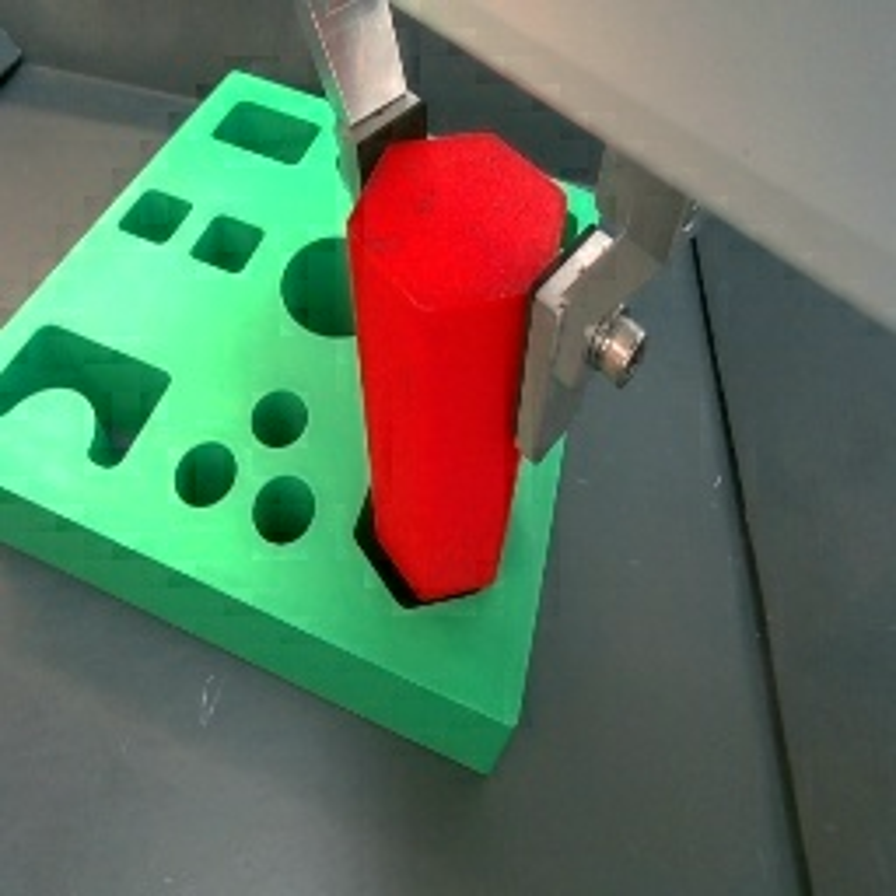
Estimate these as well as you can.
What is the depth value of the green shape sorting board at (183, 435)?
Approx. 20.7 cm
